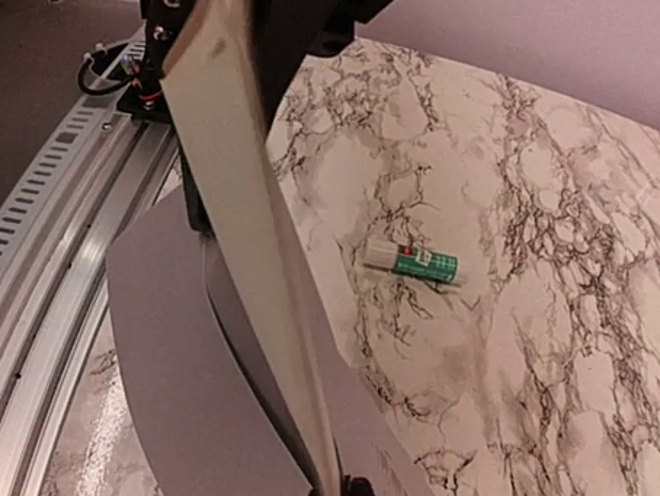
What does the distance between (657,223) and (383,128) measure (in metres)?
0.340

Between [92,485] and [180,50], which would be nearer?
[180,50]

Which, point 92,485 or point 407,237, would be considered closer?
point 92,485

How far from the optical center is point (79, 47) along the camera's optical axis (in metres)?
0.511

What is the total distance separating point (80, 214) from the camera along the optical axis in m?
0.358

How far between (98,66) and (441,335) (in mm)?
450

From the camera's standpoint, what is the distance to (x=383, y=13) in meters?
0.646

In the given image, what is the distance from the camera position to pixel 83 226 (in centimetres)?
35.2

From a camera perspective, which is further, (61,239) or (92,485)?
(61,239)

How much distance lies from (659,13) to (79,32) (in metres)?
0.804

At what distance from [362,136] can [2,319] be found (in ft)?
1.163

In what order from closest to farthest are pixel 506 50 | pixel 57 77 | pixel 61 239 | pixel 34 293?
pixel 34 293 < pixel 61 239 < pixel 57 77 < pixel 506 50

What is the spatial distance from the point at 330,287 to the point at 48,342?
0.653 feet

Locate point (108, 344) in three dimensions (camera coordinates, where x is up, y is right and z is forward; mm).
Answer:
(-61, -141, 294)

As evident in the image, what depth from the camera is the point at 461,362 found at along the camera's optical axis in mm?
337

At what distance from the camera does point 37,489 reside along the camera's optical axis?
0.228 meters

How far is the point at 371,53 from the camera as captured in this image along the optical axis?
23.50 inches

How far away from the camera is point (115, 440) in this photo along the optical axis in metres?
0.258

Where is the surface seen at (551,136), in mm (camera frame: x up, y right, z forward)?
(136, 269, 557)

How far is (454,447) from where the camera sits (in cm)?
29.5

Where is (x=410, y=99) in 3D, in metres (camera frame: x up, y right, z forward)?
(0.166, 0.090, 0.540)

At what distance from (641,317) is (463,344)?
198 mm

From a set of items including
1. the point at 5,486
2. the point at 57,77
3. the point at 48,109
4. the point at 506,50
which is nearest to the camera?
the point at 5,486
